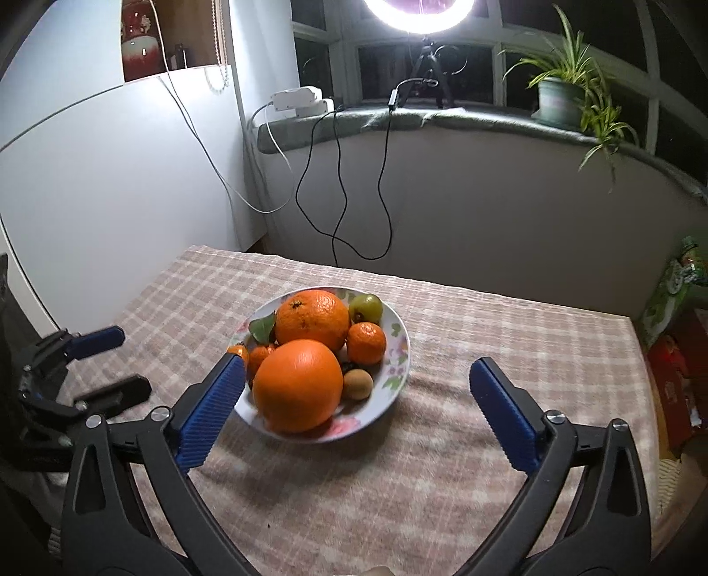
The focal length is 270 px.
1. Does point (491, 131) lie beyond 60 centimeters of the camera?
1) No
2) Yes
1
2. Is point (339, 258) less than 100 centimeters out from the lens?
1) No
2) Yes
2
3. Please tell me the depth of point (335, 339) as seen from the camera.
1) 24 centimeters
2) 15 centimeters
1
